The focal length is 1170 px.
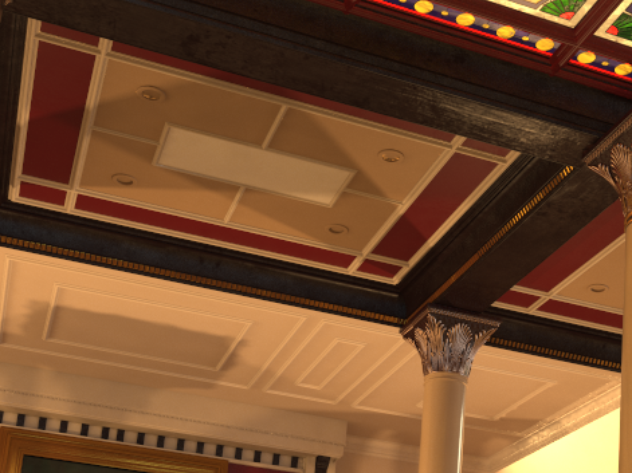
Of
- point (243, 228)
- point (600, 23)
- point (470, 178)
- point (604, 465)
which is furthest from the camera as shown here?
point (604, 465)

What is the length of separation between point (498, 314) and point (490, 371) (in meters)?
1.92

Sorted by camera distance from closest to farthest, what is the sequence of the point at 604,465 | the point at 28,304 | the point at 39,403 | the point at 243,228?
1. the point at 243,228
2. the point at 28,304
3. the point at 39,403
4. the point at 604,465

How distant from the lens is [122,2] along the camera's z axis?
21.4ft

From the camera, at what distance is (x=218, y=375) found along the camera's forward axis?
12.9 meters

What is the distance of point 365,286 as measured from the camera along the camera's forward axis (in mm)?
9967

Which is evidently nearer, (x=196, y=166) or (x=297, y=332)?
(x=196, y=166)

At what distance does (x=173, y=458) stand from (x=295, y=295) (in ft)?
14.6

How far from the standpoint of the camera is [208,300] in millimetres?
11018

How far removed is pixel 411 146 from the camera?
26.4ft

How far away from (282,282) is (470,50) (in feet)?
11.3

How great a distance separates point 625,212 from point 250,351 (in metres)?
5.94

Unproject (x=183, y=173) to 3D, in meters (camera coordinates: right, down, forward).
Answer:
(-0.93, -0.41, 8.69)

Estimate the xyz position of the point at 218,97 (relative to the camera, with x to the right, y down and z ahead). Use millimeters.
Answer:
(-609, -827, 7776)

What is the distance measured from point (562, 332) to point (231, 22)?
5003mm

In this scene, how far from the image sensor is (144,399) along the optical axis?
13.4 m

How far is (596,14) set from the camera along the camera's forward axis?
655 centimetres

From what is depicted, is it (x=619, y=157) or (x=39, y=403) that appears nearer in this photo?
(x=619, y=157)

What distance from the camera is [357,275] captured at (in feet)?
32.4

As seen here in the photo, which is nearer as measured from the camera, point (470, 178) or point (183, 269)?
point (470, 178)

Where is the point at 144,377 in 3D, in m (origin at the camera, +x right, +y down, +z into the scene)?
(-1.88, 1.55, 13.13)

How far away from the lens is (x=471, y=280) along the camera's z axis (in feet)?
29.8

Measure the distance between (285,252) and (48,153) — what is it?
2.00 m
